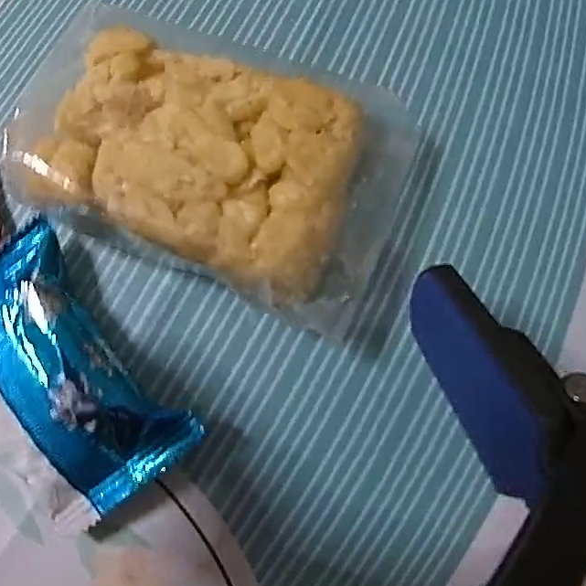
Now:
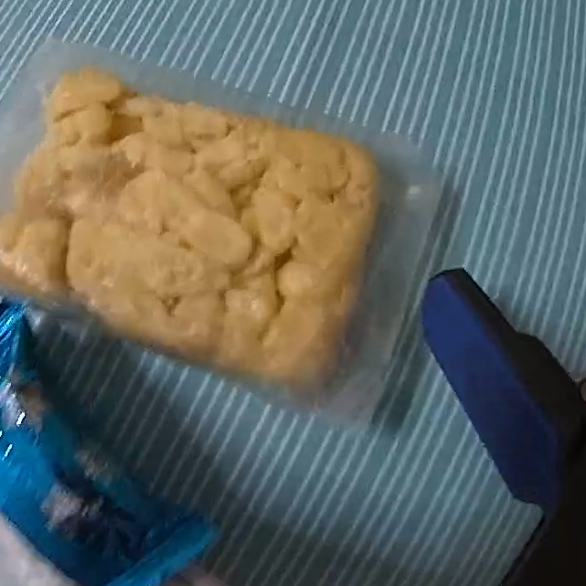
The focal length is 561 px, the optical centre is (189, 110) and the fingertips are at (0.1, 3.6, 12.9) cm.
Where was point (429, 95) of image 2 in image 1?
[418, 65]
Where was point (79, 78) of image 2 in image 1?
[115, 32]
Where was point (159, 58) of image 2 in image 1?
[189, 24]
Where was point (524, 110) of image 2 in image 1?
[504, 83]
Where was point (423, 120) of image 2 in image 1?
[412, 84]
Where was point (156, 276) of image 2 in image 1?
[165, 183]
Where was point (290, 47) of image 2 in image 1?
[300, 19]
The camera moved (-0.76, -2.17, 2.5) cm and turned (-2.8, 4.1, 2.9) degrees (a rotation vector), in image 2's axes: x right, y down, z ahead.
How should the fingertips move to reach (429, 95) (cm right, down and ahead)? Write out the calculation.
Same point in image 1: (418, 65)
Lens distortion: large, but it mostly cancels out here
With the camera's turn undone = (418, 65) rotated by (2.8, -4.1, -2.9) degrees = (370, 28)
Shift in y = 28 - 95 = -67 px
Pixels from centre = 28 - 110 = -82 px
Depth = (focal length × move down - pixels from centre × move ahead) / shift = (561 × (-2.17) - (-82) × 2.5) / (-67) = (-1217.37 - (-205)) / (-67) = -1012.37 / (-67) = 15.1 cm
Right of the camera ≈ 6.9 cm
Down from the camera ≈ -0.4 cm
Offset = (right, down, depth) - fingertips = (6.9, -0.4, 15.1) - (0.1, 3.6, 12.9) = (6.8, -4.0, 2.2) cm
If I closed now, would that point be between the fingertips? no
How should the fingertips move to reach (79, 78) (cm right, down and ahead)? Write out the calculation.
Same point in image 1: (115, 32)
Lens distortion: small
With the camera's turn undone = (115, 32) rotated by (2.8, -4.1, -2.9) degrees = (68, 8)
Shift in y = 8 - 78 = -70 px
Pixels from centre = 8 - 110 = -102 px
Depth = (focal length × move down - pixels from centre × move ahead) / shift = (561 × (-2.17) - (-102) × 2.5) / (-70) = (-1217.37 - (-255)) / (-70) = -962.37 / (-70) = 13.7 cm
Right of the camera = (x - centre x) × depth / focal length = (79 - 189) × 13.7 / 561 = -2.7 cm
Down from the camera = (y - centre y) × depth / focal length = (78 - 110) × 13.7 / 561 = -0.8 cm
Offset = (right, down, depth) - fingertips = (-2.7, -0.8, 13.7) - (0.1, 3.6, 12.9) = (-2.8, -4.4, 0.8) cm
If I closed now, would that point be between the fingertips? no
